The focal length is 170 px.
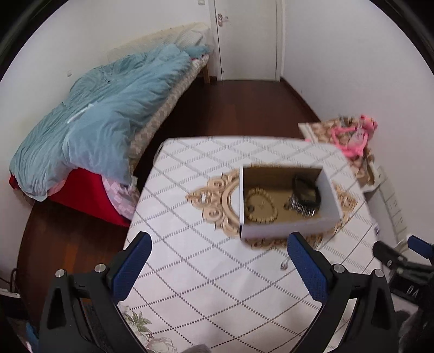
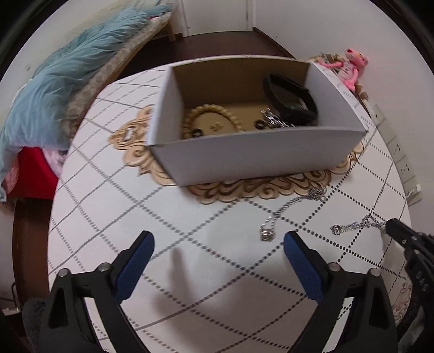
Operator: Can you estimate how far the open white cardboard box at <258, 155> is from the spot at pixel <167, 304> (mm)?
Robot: 151 millimetres
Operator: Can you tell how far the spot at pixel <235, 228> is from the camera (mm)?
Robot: 143 millimetres
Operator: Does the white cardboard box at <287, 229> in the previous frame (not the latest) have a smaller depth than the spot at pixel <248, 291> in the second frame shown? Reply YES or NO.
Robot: NO
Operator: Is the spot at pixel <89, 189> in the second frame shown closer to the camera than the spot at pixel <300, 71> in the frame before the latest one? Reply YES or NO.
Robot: YES
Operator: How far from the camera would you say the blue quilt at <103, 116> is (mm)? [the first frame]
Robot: 379 millimetres
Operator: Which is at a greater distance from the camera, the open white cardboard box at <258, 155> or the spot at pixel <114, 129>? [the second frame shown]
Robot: the spot at pixel <114, 129>
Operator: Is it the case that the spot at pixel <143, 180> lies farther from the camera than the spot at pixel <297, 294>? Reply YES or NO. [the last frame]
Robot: YES
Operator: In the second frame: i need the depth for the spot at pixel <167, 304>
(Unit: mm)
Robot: 117 millimetres
